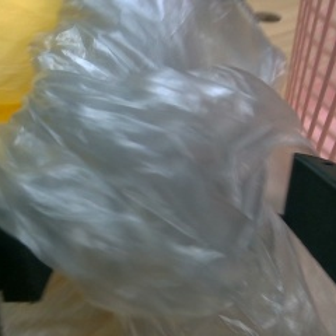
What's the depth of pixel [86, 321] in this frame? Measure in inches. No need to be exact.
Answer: 6 in.
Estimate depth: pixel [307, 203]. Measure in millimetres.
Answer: 90 mm.
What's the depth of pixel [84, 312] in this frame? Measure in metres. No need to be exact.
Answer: 0.17 m.
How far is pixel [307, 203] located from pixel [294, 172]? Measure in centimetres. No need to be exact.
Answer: 1 cm.
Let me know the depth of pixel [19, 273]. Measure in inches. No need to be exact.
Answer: 3 in.
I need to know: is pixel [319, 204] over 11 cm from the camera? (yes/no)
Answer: No.
